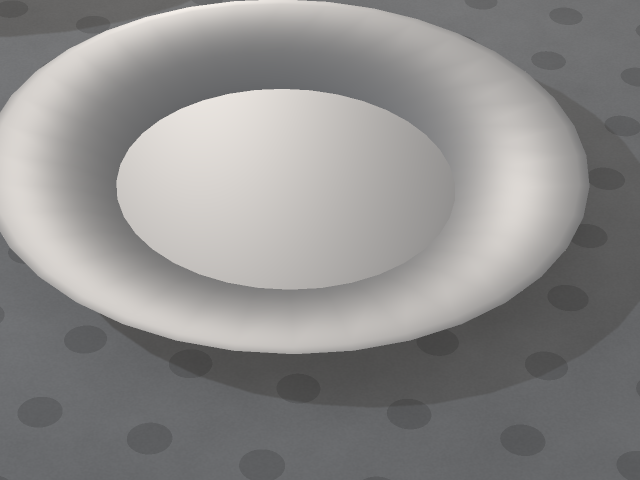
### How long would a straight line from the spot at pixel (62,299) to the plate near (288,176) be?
approximately 8.6 cm

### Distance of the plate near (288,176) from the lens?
approximately 57.8 cm

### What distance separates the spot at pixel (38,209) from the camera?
approximately 54.7 cm

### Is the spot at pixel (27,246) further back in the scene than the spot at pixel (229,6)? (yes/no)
no

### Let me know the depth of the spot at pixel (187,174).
approximately 57.7 cm

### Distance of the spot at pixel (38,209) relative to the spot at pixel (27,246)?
approximately 2.0 cm

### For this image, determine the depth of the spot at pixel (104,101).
approximately 59.7 cm

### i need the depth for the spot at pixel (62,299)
approximately 53.4 cm

